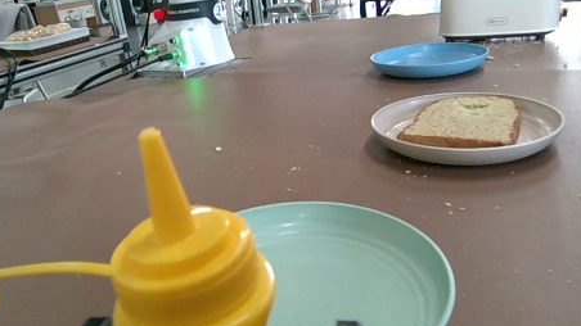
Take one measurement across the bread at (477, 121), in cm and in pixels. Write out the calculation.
Physical span: about 10.8 cm
Opposite edges: (414, 121), (519, 121)
Apparent span = 519 - 414 = 105 px
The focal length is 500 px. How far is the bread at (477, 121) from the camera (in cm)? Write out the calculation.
Depth = focal length * physical span / apparent span = 500 * 10.8 / 105 = 51.4 cm
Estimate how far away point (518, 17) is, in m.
0.987
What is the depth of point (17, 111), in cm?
95.6
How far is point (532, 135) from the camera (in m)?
0.516
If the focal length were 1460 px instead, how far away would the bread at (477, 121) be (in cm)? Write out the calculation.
Depth = focal length * physical span / apparent span = 1460 * 10.8 / 105 = 150.2 cm
